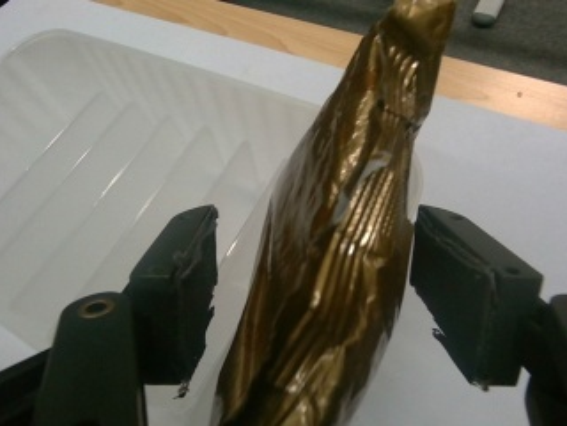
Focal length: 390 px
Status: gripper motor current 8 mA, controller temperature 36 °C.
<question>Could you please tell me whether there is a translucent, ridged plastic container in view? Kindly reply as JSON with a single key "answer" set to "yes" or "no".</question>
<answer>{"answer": "yes"}</answer>
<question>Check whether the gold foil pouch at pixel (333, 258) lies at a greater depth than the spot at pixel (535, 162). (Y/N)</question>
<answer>N</answer>
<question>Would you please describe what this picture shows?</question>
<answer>A crinkled, shiny gold packet stands between two dark gripper fingers, with a translucent ridged plastic container behind it on a white surface.</answer>
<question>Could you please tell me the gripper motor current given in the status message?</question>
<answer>It is 8 mA.</answer>
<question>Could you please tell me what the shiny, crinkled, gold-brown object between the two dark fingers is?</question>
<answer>It is a foil-like packet or wrapper.</answer>
